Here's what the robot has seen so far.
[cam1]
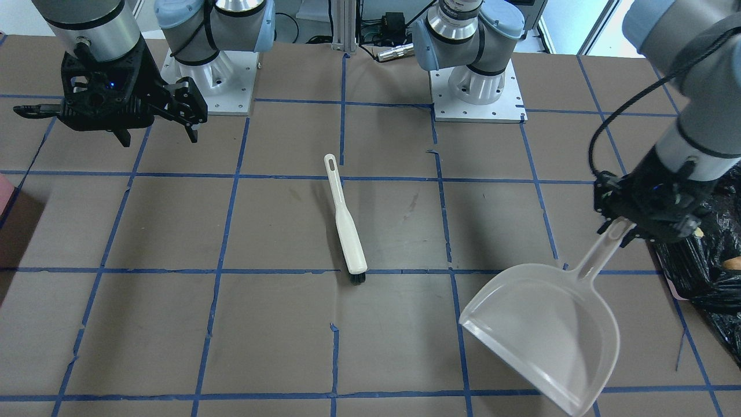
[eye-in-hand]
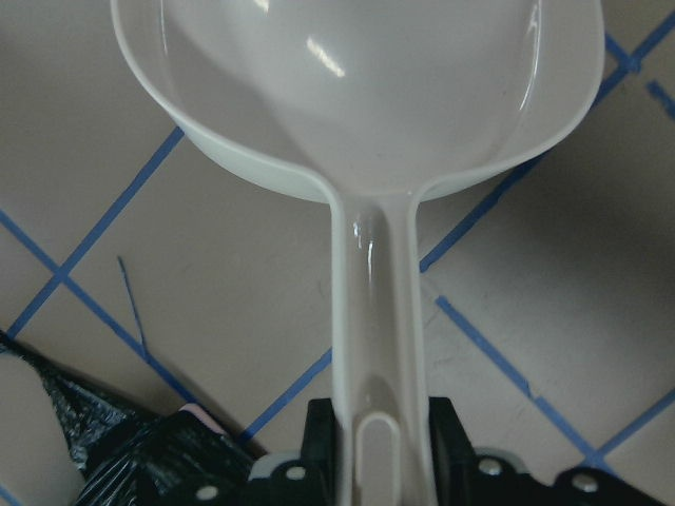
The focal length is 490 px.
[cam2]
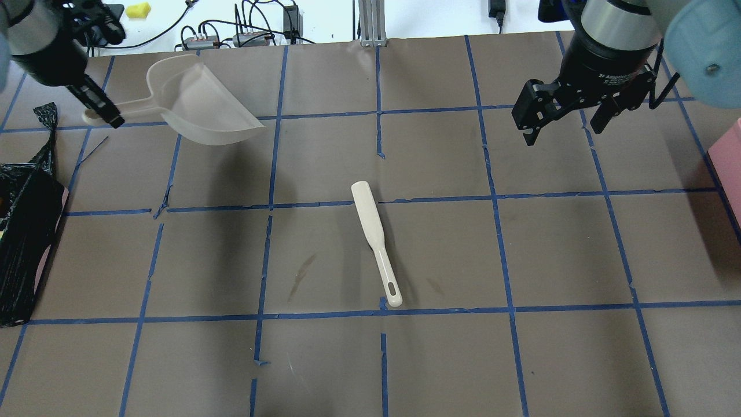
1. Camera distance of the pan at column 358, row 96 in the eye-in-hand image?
25.0 centimeters.
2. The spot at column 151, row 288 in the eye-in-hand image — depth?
46.5 centimeters.
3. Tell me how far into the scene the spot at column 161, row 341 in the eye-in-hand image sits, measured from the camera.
47.2 centimeters.
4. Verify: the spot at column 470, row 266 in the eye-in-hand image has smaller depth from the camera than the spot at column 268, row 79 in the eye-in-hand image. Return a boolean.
False
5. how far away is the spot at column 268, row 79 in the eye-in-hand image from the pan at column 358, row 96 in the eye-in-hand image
4.6 centimeters.
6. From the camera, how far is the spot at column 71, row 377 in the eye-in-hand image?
48.5 centimeters.
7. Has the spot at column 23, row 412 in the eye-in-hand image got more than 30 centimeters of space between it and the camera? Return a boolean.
True
